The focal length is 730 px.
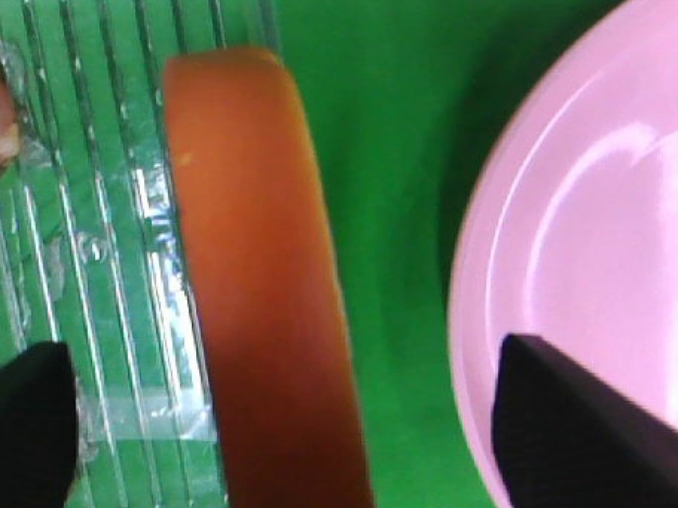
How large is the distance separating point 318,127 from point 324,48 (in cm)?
2.3

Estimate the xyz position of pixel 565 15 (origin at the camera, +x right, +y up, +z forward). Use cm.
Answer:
(6.6, 7.0, 21.8)

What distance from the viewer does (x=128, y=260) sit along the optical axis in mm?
224

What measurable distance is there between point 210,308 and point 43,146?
0.15 m

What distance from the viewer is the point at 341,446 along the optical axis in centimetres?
9.1

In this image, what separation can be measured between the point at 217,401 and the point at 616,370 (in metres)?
0.18

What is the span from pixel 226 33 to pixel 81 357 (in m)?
0.11

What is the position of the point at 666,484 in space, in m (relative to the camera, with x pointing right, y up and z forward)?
(0.033, -0.023, 0.080)

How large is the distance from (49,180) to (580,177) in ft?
0.52

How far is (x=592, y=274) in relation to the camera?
8.96 inches

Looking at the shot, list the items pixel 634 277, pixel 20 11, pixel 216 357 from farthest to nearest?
pixel 634 277 → pixel 20 11 → pixel 216 357

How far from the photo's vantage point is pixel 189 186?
9.0 centimetres

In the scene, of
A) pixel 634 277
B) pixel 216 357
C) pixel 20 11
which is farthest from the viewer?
pixel 634 277

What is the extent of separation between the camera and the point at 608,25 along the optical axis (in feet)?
0.62

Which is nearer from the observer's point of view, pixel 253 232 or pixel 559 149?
pixel 253 232

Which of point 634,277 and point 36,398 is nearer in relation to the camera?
point 36,398

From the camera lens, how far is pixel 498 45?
21.8 centimetres

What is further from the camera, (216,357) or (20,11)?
(20,11)

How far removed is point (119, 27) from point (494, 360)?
0.15 meters

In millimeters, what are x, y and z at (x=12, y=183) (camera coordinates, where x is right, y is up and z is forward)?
(-100, 21, 217)

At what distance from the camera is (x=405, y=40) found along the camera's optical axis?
0.707 feet

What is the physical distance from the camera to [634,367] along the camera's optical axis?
23.4 cm

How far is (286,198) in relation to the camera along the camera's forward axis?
9.1 centimetres
